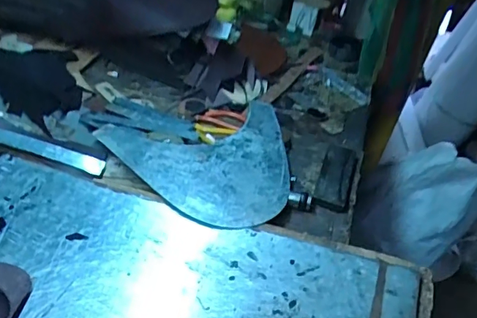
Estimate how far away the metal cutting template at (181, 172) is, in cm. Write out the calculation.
Edges: (95, 137), (273, 108)
Actual size ≈ 28.4 cm
Apparent size = √((273 - 95)² + (137 - 108)²) = 180 px
Focal length ≈ 470 px
Distance from the camera = focal length · actual size / apparent size = 470 · 28.4 / 180 = 74.2 cm
